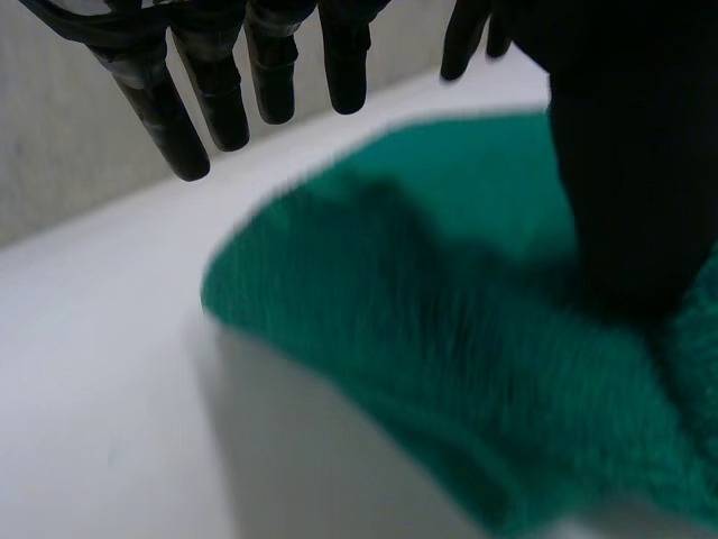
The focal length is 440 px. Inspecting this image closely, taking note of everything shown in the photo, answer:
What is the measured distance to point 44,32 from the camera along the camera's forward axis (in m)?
0.503

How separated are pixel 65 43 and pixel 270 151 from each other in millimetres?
263

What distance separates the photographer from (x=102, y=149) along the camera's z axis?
56.6 cm

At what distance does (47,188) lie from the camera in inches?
21.70

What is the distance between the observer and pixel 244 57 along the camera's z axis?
608mm

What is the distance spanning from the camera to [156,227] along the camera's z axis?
16.71 inches

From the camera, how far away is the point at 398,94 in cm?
65.0

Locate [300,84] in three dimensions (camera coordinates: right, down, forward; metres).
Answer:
(-0.090, -0.283, 0.658)

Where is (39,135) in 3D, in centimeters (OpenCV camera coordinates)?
(-38.9, -16.8, 53.1)

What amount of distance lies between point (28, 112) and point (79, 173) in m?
0.082

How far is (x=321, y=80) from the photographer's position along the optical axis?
0.670 m

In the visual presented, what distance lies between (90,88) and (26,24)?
3.21 inches

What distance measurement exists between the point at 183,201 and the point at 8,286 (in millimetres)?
178

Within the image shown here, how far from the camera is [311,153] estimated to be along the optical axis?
488 millimetres

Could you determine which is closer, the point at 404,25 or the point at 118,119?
the point at 118,119

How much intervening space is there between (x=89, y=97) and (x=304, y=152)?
0.941 feet

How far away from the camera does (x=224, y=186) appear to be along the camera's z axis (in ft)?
1.560

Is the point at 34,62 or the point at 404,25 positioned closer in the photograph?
the point at 34,62

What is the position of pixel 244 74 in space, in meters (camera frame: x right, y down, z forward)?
(-0.163, -0.279, 0.615)

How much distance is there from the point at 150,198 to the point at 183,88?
160 millimetres
